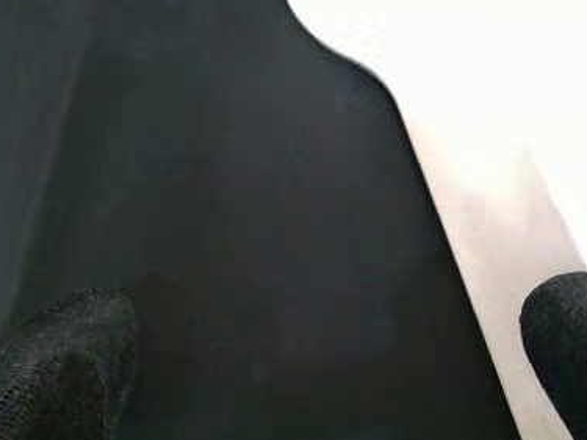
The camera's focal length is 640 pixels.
[request] What distance is the spot at <110, 196> from the camera at? Answer in inches. Round it.
[reply] 5 inches
[request] How far away from the viewer does the spot at <199, 220> sit? Answer in inches. Round it.
[reply] 5 inches
[request] Would you say the spot at <104, 68> is behind the spot at <313, 256>, depth-wise, from the camera's view? Write 1 for yes and 0 for no.
[reply] 1
[request] Is the spot at <255, 348> less than 10 inches out from the lens? Write 1 for yes and 0 for no.
[reply] 1
[request] Estimate the distance between the camera and the spot at <36, 55>. Answer in inches. Round it.
[reply] 6 inches
